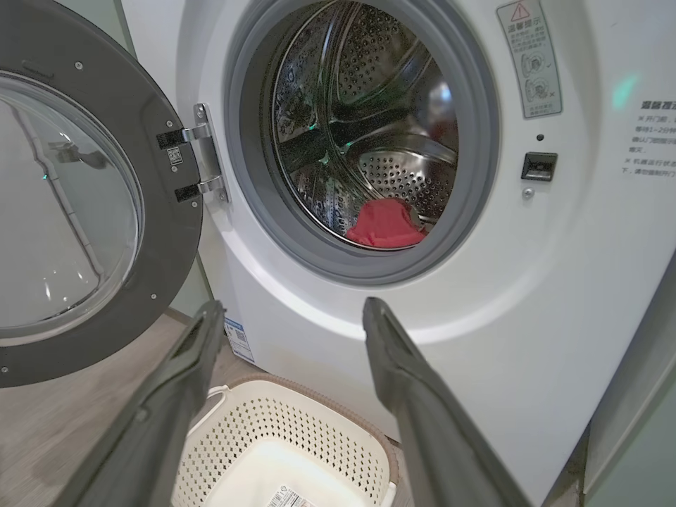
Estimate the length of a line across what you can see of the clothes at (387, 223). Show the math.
Physical span ≈ 10.1 cm
Edges: (355, 223), (422, 223)
Span in the image = 422 - 355 = 67 px
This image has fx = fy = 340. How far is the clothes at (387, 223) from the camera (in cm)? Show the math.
Depth = focal length × physical span / span in the image = 340 × 10.1 / 67 = 51.3 cm
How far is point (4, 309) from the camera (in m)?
0.399
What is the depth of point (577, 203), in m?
0.253
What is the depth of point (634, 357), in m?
0.302
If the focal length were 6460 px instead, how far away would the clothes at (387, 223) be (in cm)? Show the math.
Depth = focal length × physical span / span in the image = 6460 × 10.1 / 67 = 973.8 cm
